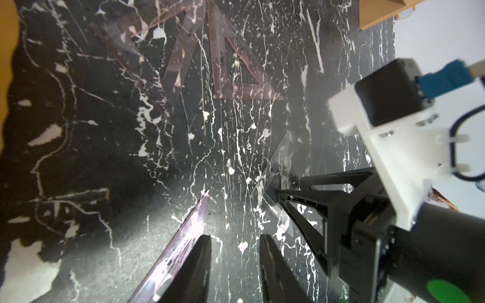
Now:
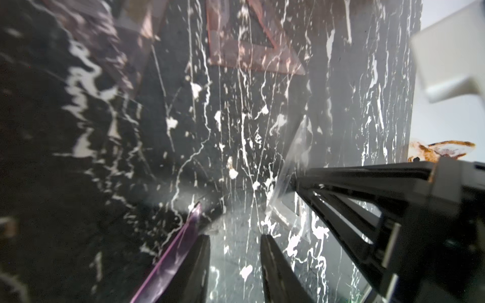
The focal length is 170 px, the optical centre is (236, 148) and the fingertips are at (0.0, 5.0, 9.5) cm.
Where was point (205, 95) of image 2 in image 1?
[212, 118]
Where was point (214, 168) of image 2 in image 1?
[218, 166]
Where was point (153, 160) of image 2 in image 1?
[180, 159]
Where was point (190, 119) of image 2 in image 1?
[202, 133]
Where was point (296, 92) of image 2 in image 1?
[277, 112]
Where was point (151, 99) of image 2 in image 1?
[179, 122]
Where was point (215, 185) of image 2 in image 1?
[219, 178]
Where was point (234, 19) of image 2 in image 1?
[230, 69]
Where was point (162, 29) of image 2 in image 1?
[186, 81]
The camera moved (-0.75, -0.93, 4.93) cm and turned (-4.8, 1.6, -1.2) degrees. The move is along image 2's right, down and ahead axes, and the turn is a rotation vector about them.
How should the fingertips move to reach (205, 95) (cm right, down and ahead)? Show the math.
Match in image 1: (212, 118)
Lens distortion: small
Without the rotation = (212, 118) rotated by (4.8, -1.6, 1.2) degrees = (207, 102)
Parallax in y = 102 - 95 = 7 px, too small to triangulate
Depth ≈ 9.6 cm
Right of the camera ≈ -1.8 cm
Down from the camera ≈ -2.8 cm
From the fingertips = (right, down, depth) - fingertips = (-1.8, -2.8, 9.6) - (0.0, 5.0, 9.5) = (-1.8, -7.8, 0.1) cm
Between the fingers? no
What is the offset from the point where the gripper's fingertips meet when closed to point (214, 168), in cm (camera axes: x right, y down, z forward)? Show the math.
Match in image 1: (218, 166)
Lens distortion: small
Without the rotation = (218, 166) rotated by (4.8, -1.6, 1.2) degrees = (213, 151)
Parallax in y = 151 - 168 = -17 px
Pixels from centre = 151 - 148 = 3 px
Depth = (focal length × move down - pixels from centre × move ahead) / parallax = (170 × (-0.93) - 3 × 4.93) / (-17) = (-158.1 - 14.79) / (-17) = -172.89 / (-17) = 10.2 cm
Right of the camera = (x - centre x) × depth / focal length = (214 - 236) × 10.2 / 170 = -1.3 cm
Down from the camera = (y - centre y) × depth / focal length = (168 - 148) × 10.2 / 170 = 1.2 cm
From the fingertips = (right, down, depth) - fingertips = (-1.3, 1.2, 10.2) - (0.0, 5.0, 9.5) = (-1.3, -3.8, 0.7) cm
Between the fingers? no
